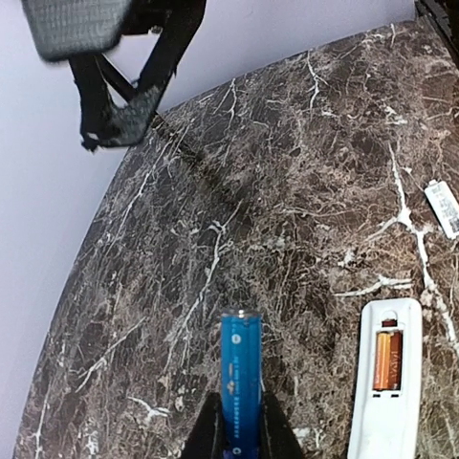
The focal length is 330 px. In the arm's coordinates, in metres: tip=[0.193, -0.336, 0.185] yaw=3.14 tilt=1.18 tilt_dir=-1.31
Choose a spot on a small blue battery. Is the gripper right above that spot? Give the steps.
Small blue battery: pixel (240, 325)
Spot straight below the gripper: (357, 423)
Offset right in the picture: about 0.016 m (measured parallel to the ground, though from here the point appears left of the landing spot)
Offset up in the picture: about 0.015 m
Picture right, in the arm's axes = (cos(yaw), sin(yaw)) = (cos(3.14), sin(3.14)) = (-1.000, 0.002)
Picture up, in the arm's axes = (-sin(yaw), cos(yaw)) = (-0.002, -1.000)
Move = offset right * picture right + offset up * picture up = 0.016 * (-1.000, 0.002) + 0.015 * (-0.002, -1.000) = (-0.016, -0.015) m
New position = tip + move = (0.193, -0.336) + (-0.016, -0.015) = (0.177, -0.351) m
Distance to move = sqrt((-0.016)^2 + (-0.015)^2) = 0.022 m
Lined up (within 0.02 m)? 0.022 >= 0.02, so no
